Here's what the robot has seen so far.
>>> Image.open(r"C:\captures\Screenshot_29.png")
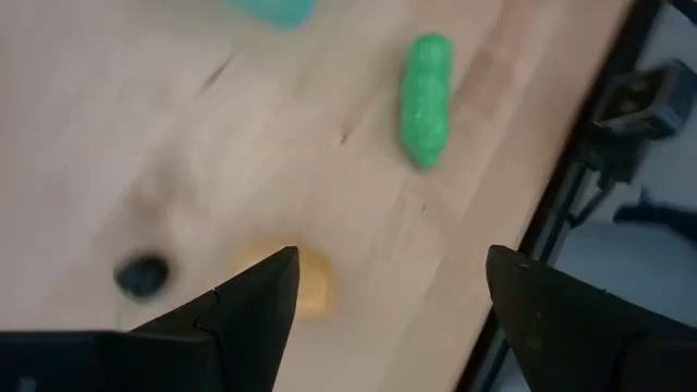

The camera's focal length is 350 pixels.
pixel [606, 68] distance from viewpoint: 0.280 m
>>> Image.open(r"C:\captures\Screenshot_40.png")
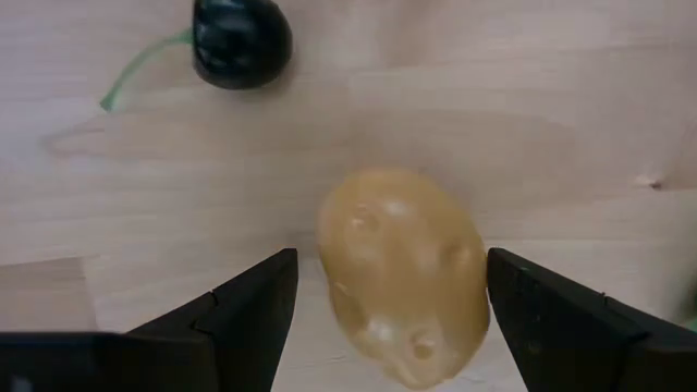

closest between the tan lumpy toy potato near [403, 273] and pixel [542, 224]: the tan lumpy toy potato near [403, 273]
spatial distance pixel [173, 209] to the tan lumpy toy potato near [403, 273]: 0.065 m
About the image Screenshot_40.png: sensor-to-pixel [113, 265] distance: 0.100 m
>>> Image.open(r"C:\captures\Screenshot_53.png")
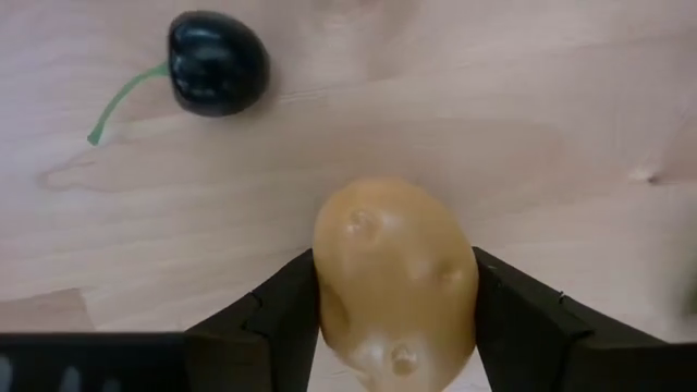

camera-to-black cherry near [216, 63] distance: 0.078 m
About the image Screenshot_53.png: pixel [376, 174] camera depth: 0.099 m
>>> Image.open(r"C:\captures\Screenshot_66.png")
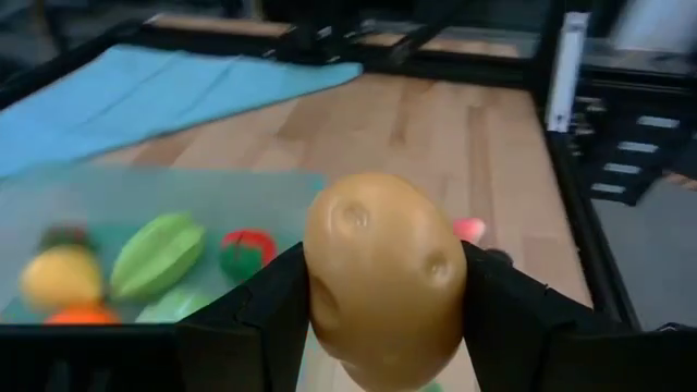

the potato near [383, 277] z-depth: 0.079 m
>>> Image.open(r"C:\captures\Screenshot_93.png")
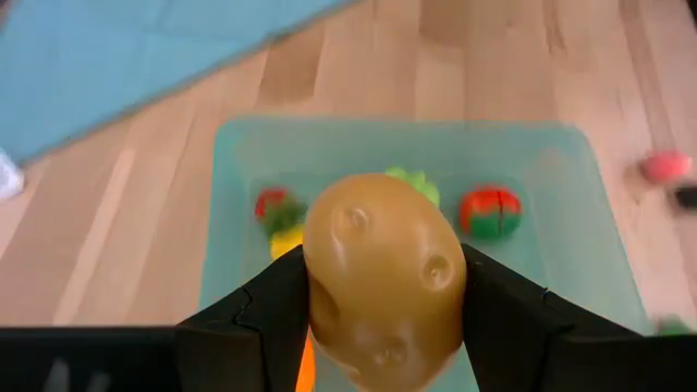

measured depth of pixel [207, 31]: 0.319 m
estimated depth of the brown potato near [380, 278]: 0.079 m
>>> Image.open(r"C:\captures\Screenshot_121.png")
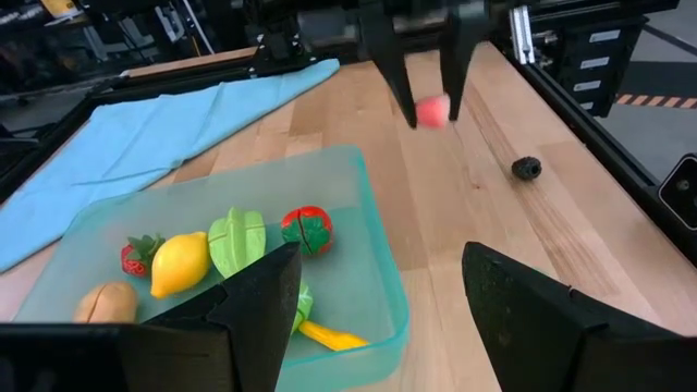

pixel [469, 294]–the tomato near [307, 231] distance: 0.200 m
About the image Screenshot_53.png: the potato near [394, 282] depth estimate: 0.075 m
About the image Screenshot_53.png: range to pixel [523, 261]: 0.109 m
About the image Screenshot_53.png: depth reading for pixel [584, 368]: 0.048 m
